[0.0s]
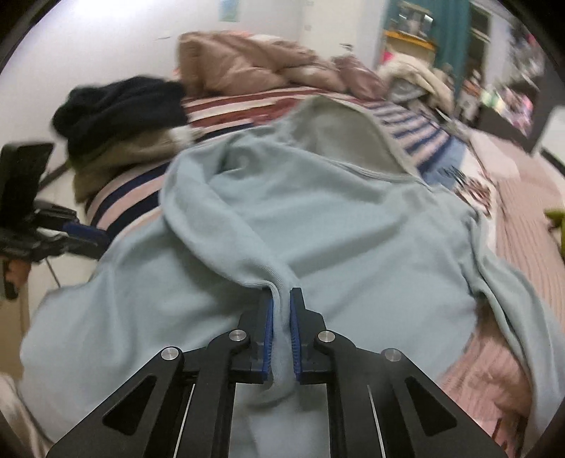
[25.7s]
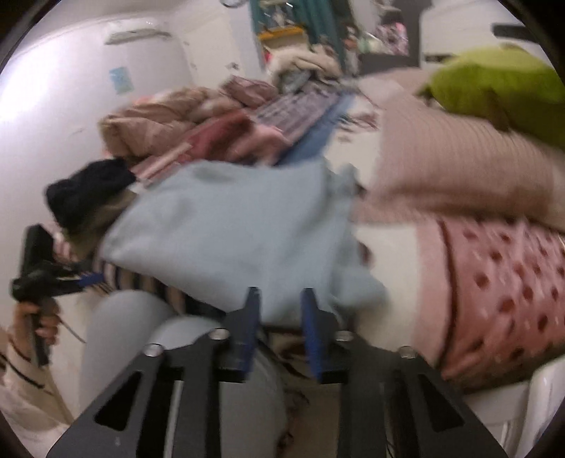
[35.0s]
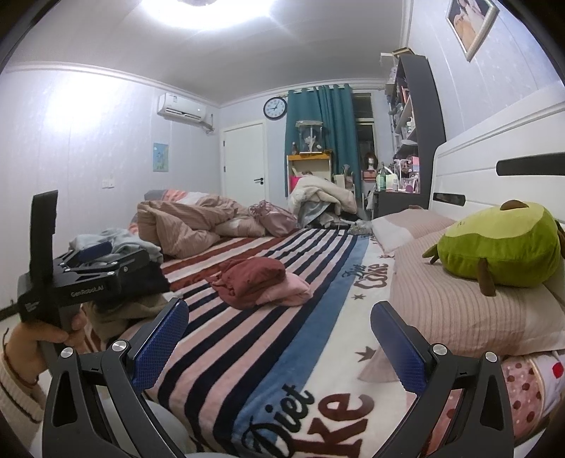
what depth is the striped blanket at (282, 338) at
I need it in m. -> From where the picture was taken, the striped blanket at (282, 338) is about 0.405 m away.
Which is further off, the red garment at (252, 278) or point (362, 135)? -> Of the red garment at (252, 278) and point (362, 135), the one farther from the camera is point (362, 135).
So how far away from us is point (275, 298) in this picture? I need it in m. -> The range from the camera to point (275, 298) is 0.532 m.
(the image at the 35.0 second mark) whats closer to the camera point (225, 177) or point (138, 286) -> Comparing point (225, 177) with point (138, 286), the nearer to the camera is point (138, 286).
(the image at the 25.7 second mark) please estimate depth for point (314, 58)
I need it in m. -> The camera depth at point (314, 58) is 1.376 m.
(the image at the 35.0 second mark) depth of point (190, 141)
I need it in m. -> The estimated depth of point (190, 141) from the camera is 3.065 m.
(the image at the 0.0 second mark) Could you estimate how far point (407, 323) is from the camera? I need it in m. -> Point (407, 323) sits 0.145 m from the camera.
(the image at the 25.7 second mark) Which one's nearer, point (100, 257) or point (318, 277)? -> Of point (318, 277) and point (100, 257), the one nearer the lens is point (318, 277).
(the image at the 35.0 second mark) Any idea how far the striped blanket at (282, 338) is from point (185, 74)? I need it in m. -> The distance of the striped blanket at (282, 338) from point (185, 74) is about 3.435 m.
